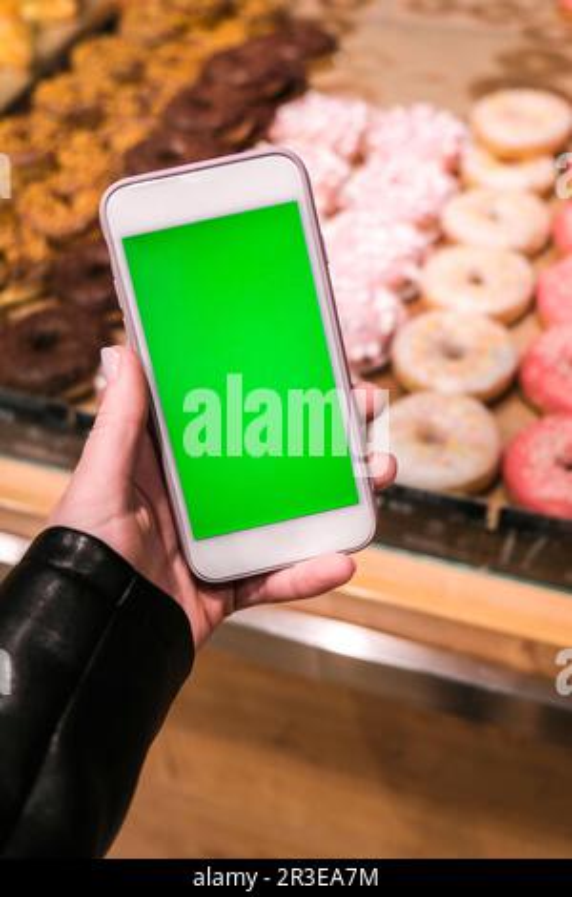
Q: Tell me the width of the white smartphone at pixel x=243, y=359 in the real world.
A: It's about 64 millimetres across.
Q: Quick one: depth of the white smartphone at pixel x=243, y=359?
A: Close to 478 millimetres.
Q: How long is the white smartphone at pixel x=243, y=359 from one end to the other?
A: About 136 millimetres, I think.
